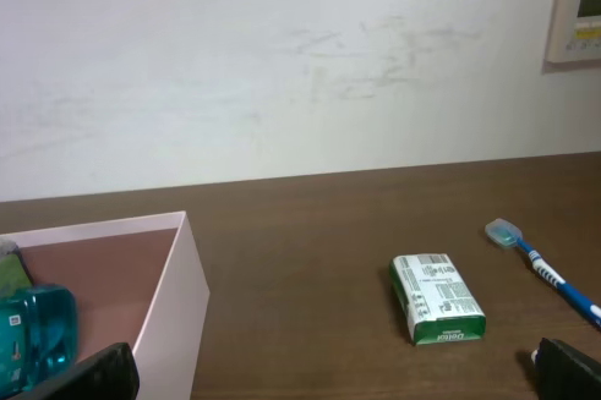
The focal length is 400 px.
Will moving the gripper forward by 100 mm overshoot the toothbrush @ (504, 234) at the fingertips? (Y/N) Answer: N
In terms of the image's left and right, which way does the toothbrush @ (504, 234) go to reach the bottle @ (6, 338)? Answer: Left
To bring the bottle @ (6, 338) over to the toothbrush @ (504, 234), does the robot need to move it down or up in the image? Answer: Up
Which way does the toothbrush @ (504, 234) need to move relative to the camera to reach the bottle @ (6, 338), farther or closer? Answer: Closer
